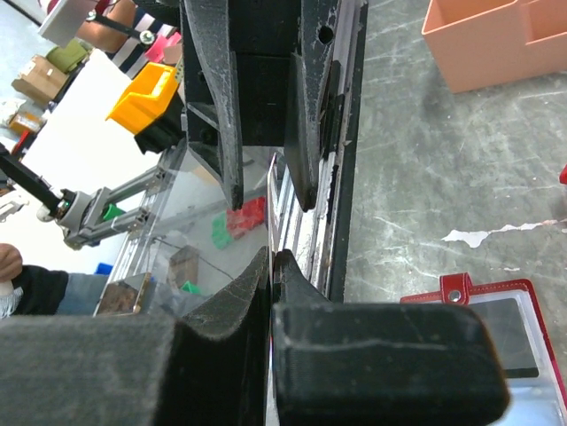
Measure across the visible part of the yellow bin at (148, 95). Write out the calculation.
Real size ≈ 18.0 cm
Edges: (127, 128), (167, 65)
Size in pixels = √((167 - 127)² + (128 - 65)²) = 75 px
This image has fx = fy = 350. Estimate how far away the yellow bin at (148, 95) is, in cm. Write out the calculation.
Distance from the camera = focal length × real size / size in pixels = 350 × 18.0 / 75 = 84.0 cm
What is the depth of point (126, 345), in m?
0.03
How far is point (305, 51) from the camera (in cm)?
15.5
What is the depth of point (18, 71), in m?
2.53
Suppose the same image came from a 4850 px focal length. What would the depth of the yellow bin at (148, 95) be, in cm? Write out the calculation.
Distance from the camera = focal length × real size / size in pixels = 4850 × 18.0 / 75 = 1164.0 cm
